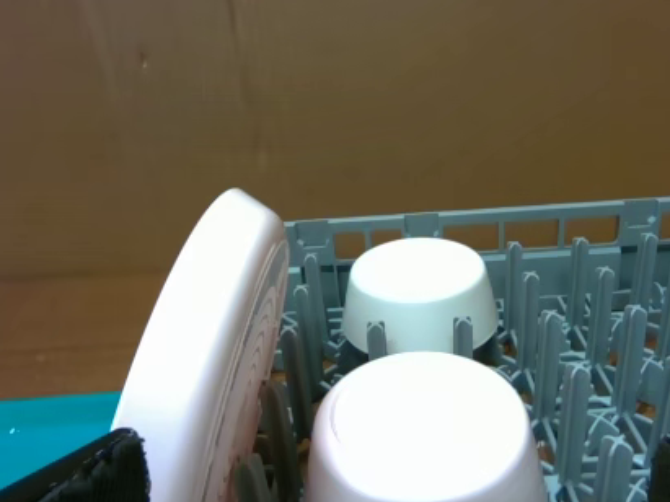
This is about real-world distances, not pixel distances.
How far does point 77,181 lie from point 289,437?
0.47m

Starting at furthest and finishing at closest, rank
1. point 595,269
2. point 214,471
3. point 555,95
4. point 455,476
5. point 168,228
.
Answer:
point 168,228 > point 555,95 > point 595,269 > point 455,476 > point 214,471

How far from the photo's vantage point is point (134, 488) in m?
0.10

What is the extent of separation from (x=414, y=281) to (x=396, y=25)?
294 millimetres

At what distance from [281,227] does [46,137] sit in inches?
20.38

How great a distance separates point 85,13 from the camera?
1.825ft

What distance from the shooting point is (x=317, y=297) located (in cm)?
45.0

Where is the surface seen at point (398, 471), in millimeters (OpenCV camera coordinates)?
(26, 88, 207)

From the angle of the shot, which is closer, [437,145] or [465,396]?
[465,396]

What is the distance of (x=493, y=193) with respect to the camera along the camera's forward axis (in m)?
0.58

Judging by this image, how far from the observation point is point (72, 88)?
588 mm

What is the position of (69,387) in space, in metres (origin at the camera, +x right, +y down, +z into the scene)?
(-0.217, 0.113, 0.459)

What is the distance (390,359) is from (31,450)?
27.8cm

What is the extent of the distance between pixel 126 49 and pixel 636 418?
1.855 feet

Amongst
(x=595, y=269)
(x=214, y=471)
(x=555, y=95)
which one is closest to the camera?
(x=214, y=471)

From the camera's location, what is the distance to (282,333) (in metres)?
0.32

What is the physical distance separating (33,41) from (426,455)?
1.892 feet

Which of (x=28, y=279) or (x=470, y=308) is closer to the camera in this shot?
(x=470, y=308)

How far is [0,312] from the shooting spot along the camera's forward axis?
2.010 feet

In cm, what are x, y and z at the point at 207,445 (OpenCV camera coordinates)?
(-3.3, 5.2, 14.4)

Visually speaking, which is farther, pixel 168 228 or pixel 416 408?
pixel 168 228

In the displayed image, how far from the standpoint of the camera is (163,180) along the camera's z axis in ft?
2.02

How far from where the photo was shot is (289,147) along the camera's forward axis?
585 millimetres
